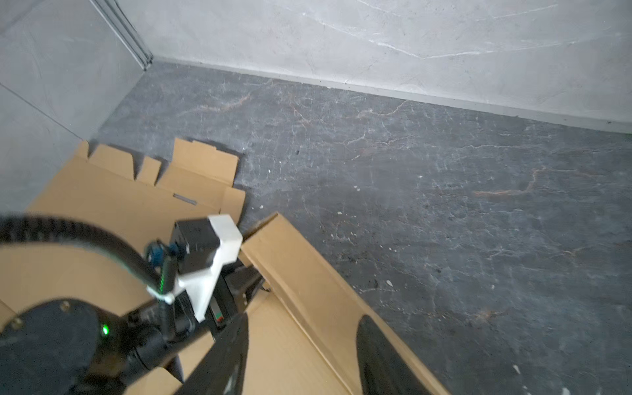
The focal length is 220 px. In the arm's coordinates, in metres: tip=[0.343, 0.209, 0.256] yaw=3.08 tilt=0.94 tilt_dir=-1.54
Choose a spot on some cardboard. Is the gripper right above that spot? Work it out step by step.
Cardboard: at (303, 318)
Spot straight below the gripper: (313, 321)
Gap right in the picture ~ -0.006 m
Gap up in the picture ~ 0.002 m
Picture right, in the arm's axes = (cos(yaw), sin(yaw)) = (cos(3.08), sin(3.08)) = (-0.998, 0.062)
Picture up, in the arm's axes = (-sin(yaw), cos(yaw)) = (-0.062, -0.998)
Move = gap right * picture right + gap up * picture up = -0.006 * (-0.998, 0.062) + 0.002 * (-0.062, -0.998) = (0.006, -0.002) m
Goal = tip + move = (0.343, 0.209) + (0.006, -0.002) = (0.349, 0.207) m
Distance to move = sqrt(0.006**2 + (-0.002)**2) = 0.006 m
Lined up (within 0.02 m)? 0.006 < 0.02, so yes
